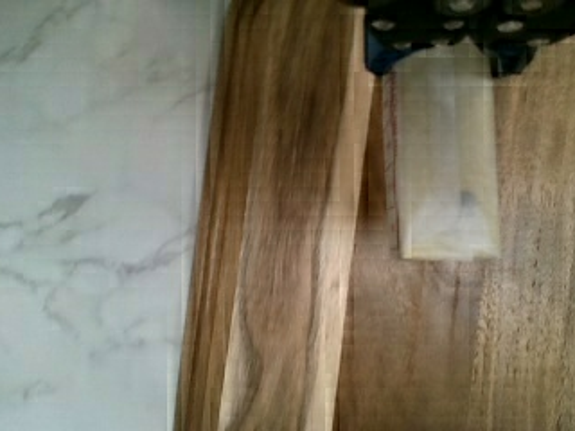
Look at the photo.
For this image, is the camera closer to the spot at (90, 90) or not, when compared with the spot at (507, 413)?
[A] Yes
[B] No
B
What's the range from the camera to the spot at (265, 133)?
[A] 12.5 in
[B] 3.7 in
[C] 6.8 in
A
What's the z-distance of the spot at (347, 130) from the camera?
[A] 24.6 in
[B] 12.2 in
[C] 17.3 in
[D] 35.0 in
B
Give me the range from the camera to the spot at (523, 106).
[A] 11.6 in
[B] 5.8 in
A
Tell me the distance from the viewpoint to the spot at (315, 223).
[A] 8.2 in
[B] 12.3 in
B
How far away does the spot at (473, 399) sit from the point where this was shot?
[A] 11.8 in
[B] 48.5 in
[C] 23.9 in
A
